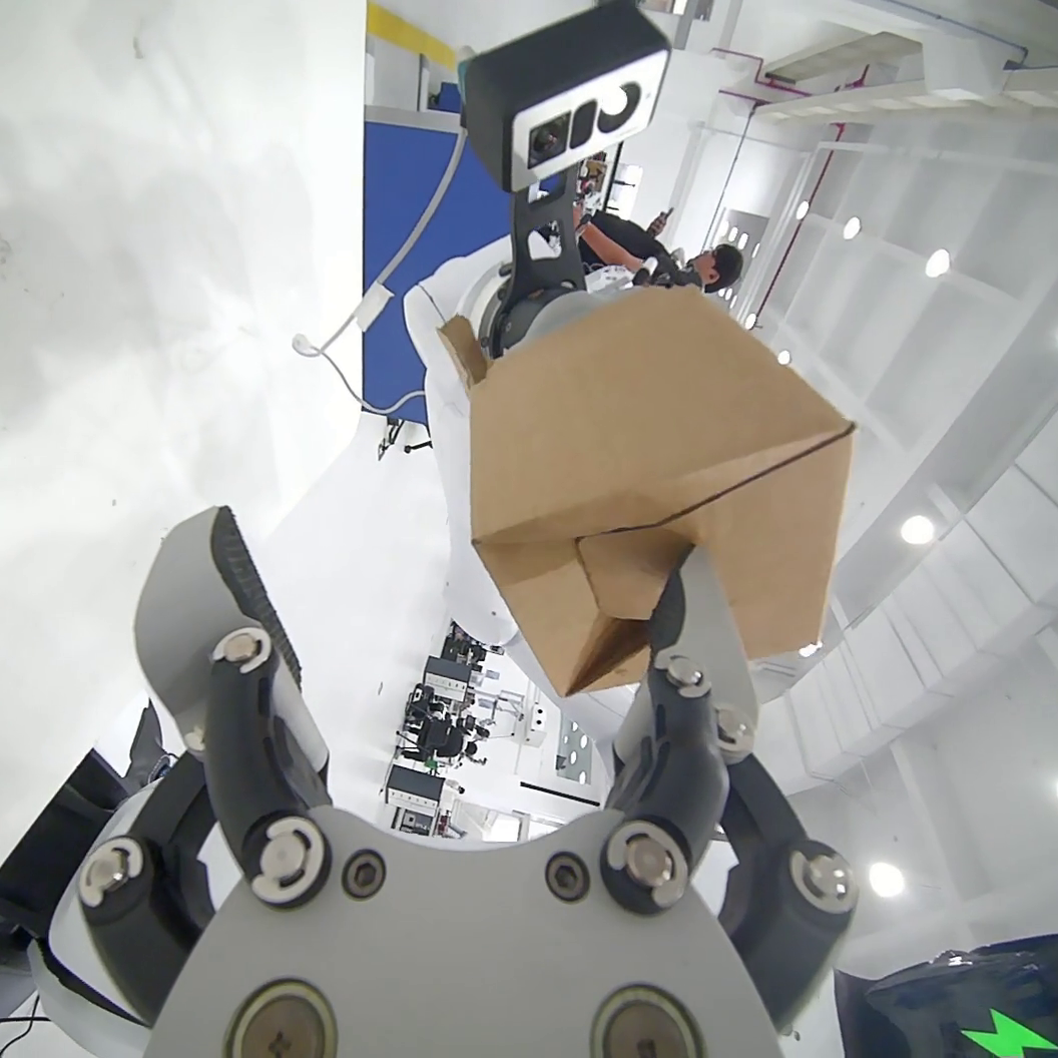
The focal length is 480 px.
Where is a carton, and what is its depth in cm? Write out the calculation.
Pixel: (642, 441)
Edge pixels: (470, 517), (852, 445)
Apparent span = sqrt((852 - 470)**2 + (517 - 445)**2) = 389 px
True span ~ 8.3 cm
Depth = focal length * true span / apparent span = 480 * 8.3 / 389 = 10.2 cm
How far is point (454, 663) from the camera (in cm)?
700.7
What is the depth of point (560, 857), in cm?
6.1
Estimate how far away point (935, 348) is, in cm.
381.8
